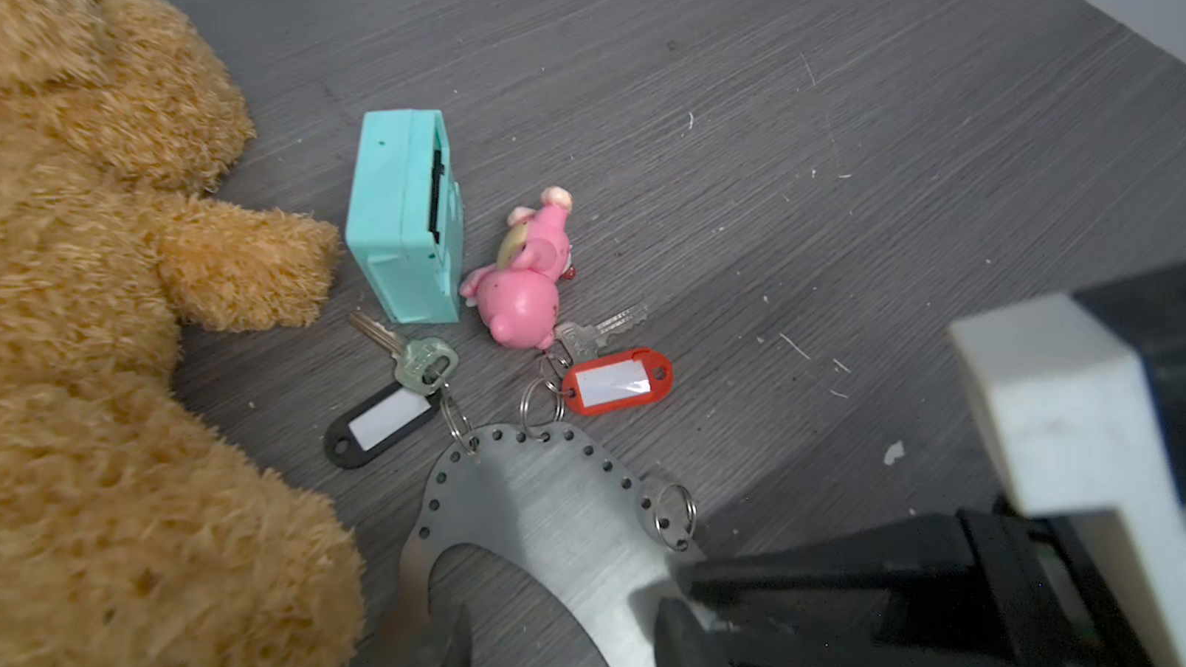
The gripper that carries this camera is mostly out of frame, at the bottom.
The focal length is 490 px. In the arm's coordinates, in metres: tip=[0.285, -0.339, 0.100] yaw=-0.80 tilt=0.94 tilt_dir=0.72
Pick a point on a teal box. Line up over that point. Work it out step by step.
Teal box: at (404, 207)
Going straight down, the gripper lands at: (537, 629)
Gap right in the picture ~ -0.050 m
Gap up in the picture ~ 0.124 m
Picture right, in the arm's axes = (cos(yaw), sin(yaw)) = (cos(-0.80), sin(-0.80)) = (0.697, -0.717)
Picture up, in the arm's axes = (-sin(yaw), cos(yaw)) = (0.717, 0.697)
Move = gap right * picture right + gap up * picture up = -0.050 * (0.697, -0.717) + 0.124 * (0.717, 0.697) = (0.054, 0.122) m
Goal = tip + move = (0.285, -0.339) + (0.054, 0.122) = (0.339, -0.217) m
Distance to move = sqrt(0.054**2 + 0.122**2) = 0.133 m
Lined up before moving (within 0.02 m)? 0.133 >= 0.02, so no
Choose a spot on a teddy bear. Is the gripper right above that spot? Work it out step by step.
Teddy bear: at (138, 592)
Going straight down, the gripper lands at: (537, 629)
Gap right in the picture ~ -0.083 m
Gap up in the picture ~ 0.008 m
Picture right, in the arm's axes = (cos(yaw), sin(yaw)) = (cos(-0.80), sin(-0.80)) = (0.697, -0.717)
Picture up, in the arm's axes = (-sin(yaw), cos(yaw)) = (0.717, 0.697)
Move = gap right * picture right + gap up * picture up = -0.083 * (0.697, -0.717) + 0.008 * (0.717, 0.697) = (-0.052, 0.065) m
Goal = tip + move = (0.285, -0.339) + (-0.052, 0.065) = (0.233, -0.274) m
Distance to move = sqrt((-0.052)**2 + 0.065**2) = 0.083 m
Lined up (within 0.02 m)? 0.083 >= 0.02, so no
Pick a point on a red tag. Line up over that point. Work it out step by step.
Red tag: at (625, 379)
Going straight down, the gripper lands at: (537, 629)
Gap right in the picture ~ 0.036 m
Gap up in the picture ~ 0.088 m
Picture right, in the arm's axes = (cos(yaw), sin(yaw)) = (cos(-0.80), sin(-0.80)) = (0.697, -0.717)
Picture up, in the arm's axes = (-sin(yaw), cos(yaw)) = (0.717, 0.697)
Move = gap right * picture right + gap up * picture up = 0.036 * (0.697, -0.717) + 0.088 * (0.717, 0.697) = (0.088, 0.036) m
Goal = tip + move = (0.285, -0.339) + (0.088, 0.036) = (0.373, -0.303) m
Distance to move = sqrt(0.088**2 + 0.036**2) = 0.095 m
Lined up before moving (within 0.02 m)? 0.095 >= 0.02, so no
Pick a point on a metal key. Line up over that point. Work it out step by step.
Metal key: at (429, 361)
Going straight down, the gripper lands at: (537, 629)
Gap right in the picture ~ -0.048 m
Gap up in the picture ~ 0.097 m
Picture right, in the arm's axes = (cos(yaw), sin(yaw)) = (cos(-0.80), sin(-0.80)) = (0.697, -0.717)
Picture up, in the arm's axes = (-sin(yaw), cos(yaw)) = (0.717, 0.697)
Move = gap right * picture right + gap up * picture up = -0.048 * (0.697, -0.717) + 0.097 * (0.717, 0.697) = (0.036, 0.102) m
Goal = tip + move = (0.285, -0.339) + (0.036, 0.102) = (0.321, -0.237) m
Distance to move = sqrt(0.036**2 + 0.102**2) = 0.108 m
Lined up before moving (within 0.02 m)? 0.108 >= 0.02, so no
